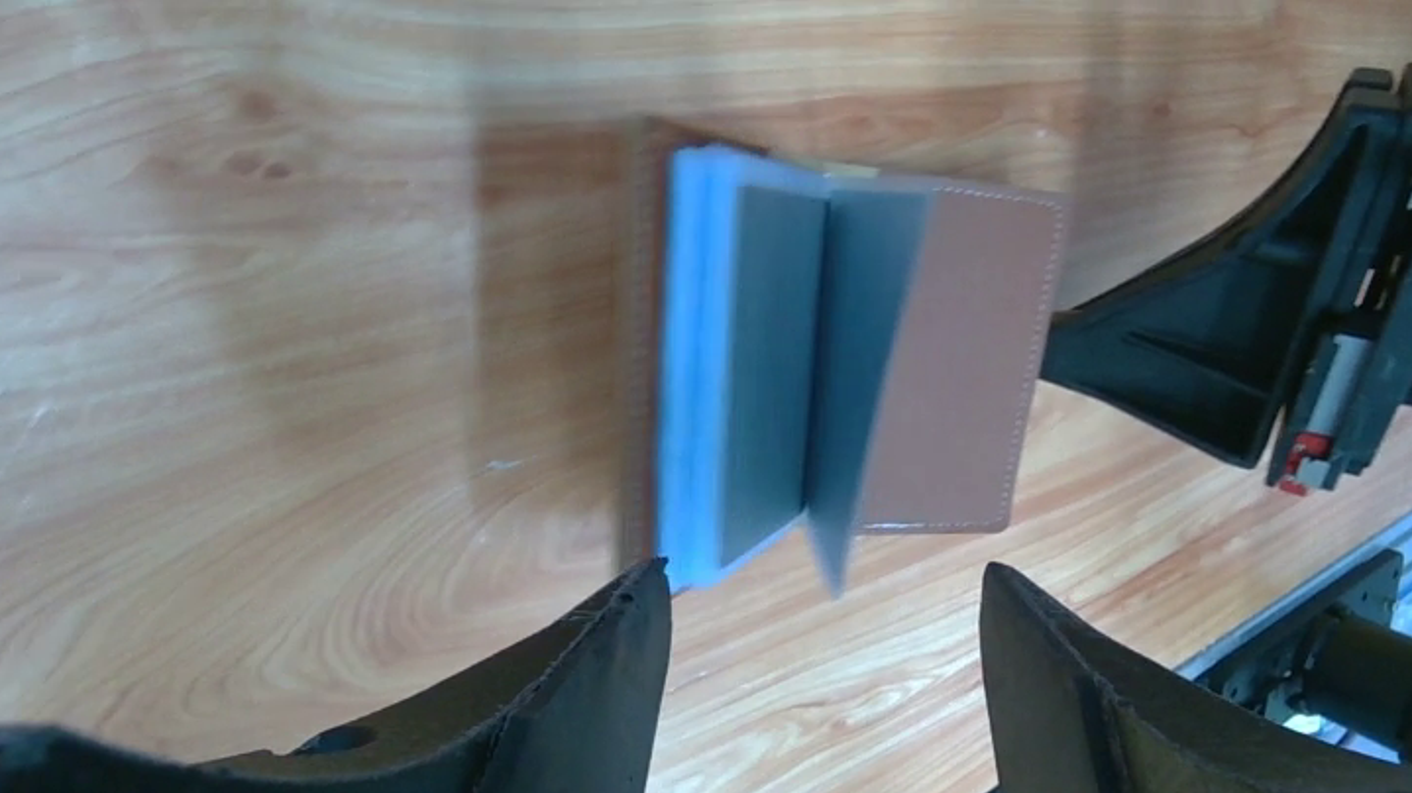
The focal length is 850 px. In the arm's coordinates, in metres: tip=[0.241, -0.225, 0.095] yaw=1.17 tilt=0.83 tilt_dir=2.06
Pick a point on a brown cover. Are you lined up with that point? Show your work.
Brown cover: at (975, 362)
Spot straight below the gripper: (703, 507)
Offset right in the image ≈ 0.097 m
Offset up in the image ≈ 0.023 m
Image right, in the arm's axes = (cos(yaw), sin(yaw)) = (cos(1.17), sin(1.17)) = (0.390, 0.921)
Image up, in the arm's axes = (-sin(yaw), cos(yaw)) = (-0.921, 0.390)
Move = offset right · image right + offset up · image up = 0.097 · (0.390, 0.921) + 0.023 · (-0.921, 0.390) = (0.017, 0.098) m
New position = tip + move = (0.241, -0.225) + (0.017, 0.098) = (0.258, -0.127) m
Distance to move = √(0.017² + 0.098²) = 0.099 m
Lined up (within 0.02 m)? 0.099 ≥ 0.02, so no
